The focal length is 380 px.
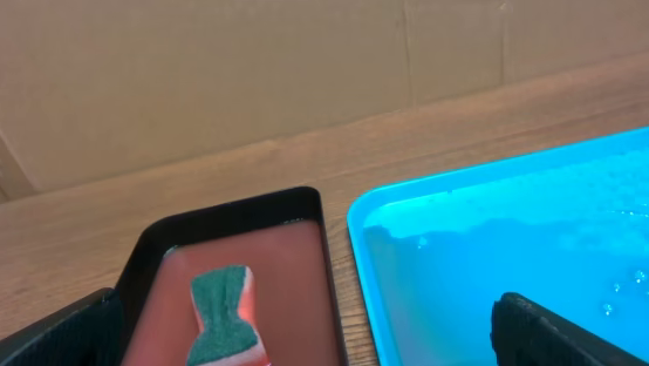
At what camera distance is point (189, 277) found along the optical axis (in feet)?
1.204

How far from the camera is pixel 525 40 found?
0.587 meters

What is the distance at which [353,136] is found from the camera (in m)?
0.567

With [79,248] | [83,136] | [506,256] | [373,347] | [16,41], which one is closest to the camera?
[373,347]

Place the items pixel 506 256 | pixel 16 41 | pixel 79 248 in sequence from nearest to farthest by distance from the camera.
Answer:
pixel 506 256
pixel 79 248
pixel 16 41

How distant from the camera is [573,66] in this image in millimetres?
612

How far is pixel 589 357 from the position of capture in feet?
0.220

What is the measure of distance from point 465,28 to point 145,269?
540mm

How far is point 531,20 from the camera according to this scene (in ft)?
1.882

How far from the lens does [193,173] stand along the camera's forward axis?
1.895 ft

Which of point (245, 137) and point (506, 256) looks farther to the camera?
point (245, 137)

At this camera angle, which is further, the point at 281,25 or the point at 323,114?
the point at 323,114

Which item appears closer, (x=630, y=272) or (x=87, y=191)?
(x=630, y=272)

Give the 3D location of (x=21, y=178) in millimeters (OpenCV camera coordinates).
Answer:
(-525, -7, 632)

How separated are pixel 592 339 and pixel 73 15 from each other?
66.1 centimetres

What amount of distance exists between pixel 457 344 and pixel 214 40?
0.499 meters

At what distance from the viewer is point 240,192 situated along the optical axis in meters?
0.495

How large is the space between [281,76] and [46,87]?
365 millimetres

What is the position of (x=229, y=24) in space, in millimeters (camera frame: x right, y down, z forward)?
(-139, -231, 542)

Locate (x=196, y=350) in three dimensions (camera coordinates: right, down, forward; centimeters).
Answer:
(-9.0, 11.7, 26.4)

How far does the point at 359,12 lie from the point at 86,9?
0.390 m

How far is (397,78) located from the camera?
600 mm

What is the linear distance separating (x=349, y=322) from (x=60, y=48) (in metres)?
0.566
